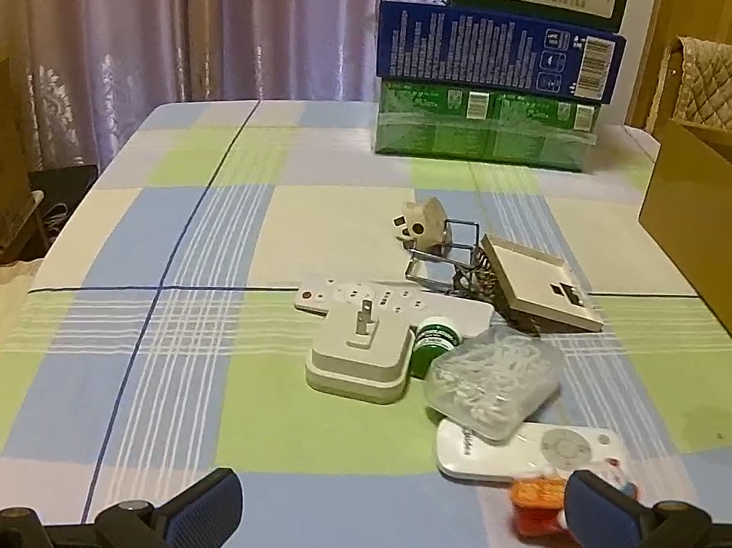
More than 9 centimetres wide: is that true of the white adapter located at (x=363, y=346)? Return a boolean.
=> false
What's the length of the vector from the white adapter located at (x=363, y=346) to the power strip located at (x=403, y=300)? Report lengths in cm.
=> Just about 7 centimetres.
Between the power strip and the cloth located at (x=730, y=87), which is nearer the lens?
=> The power strip, by the look of it.
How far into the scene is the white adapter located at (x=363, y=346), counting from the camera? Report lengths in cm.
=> Around 33 centimetres.
